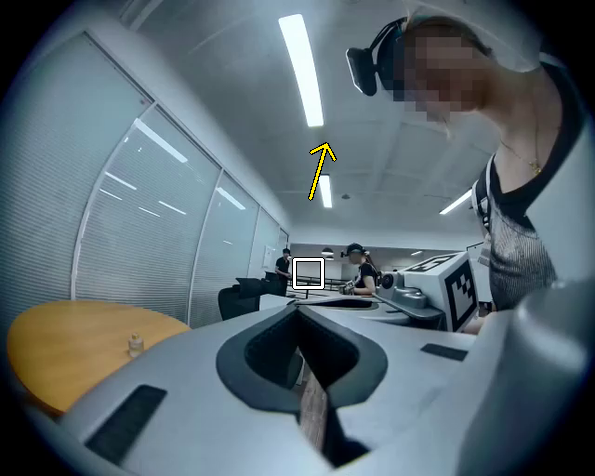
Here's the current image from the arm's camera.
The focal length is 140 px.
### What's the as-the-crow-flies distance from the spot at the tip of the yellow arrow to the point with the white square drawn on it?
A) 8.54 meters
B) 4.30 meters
B

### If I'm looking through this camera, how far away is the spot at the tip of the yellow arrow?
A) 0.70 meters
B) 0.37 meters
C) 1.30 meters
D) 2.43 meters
D

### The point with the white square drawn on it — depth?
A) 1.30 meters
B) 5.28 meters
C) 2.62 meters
B

